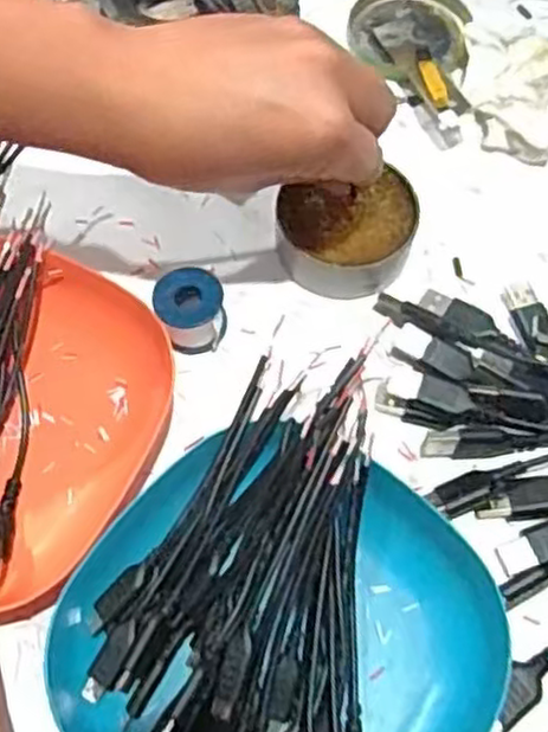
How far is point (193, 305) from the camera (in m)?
0.347
